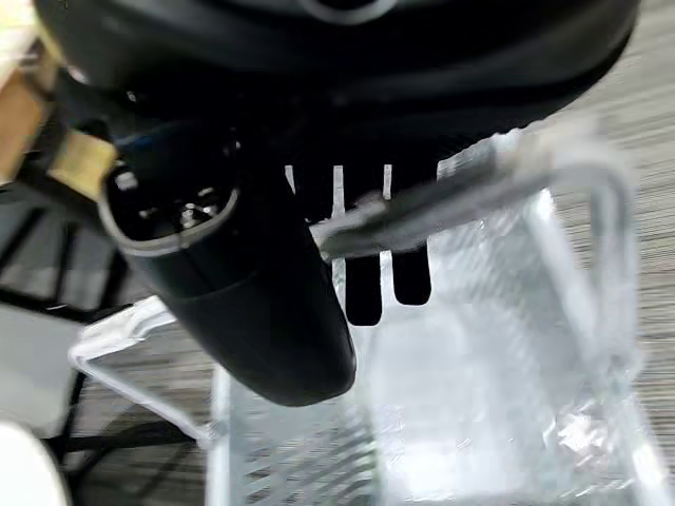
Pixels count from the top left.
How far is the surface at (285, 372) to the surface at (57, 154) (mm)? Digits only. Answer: 609
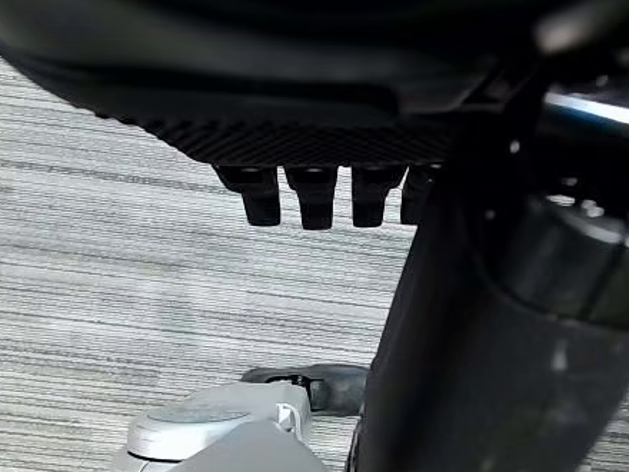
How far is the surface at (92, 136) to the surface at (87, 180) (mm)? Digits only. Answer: 59
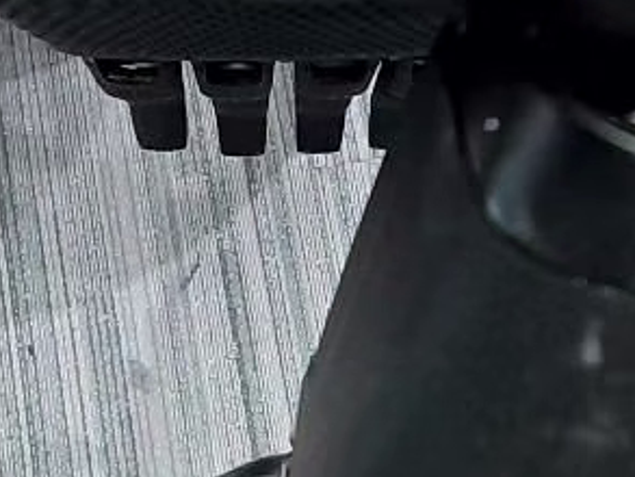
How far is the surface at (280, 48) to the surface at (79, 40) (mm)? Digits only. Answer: 24
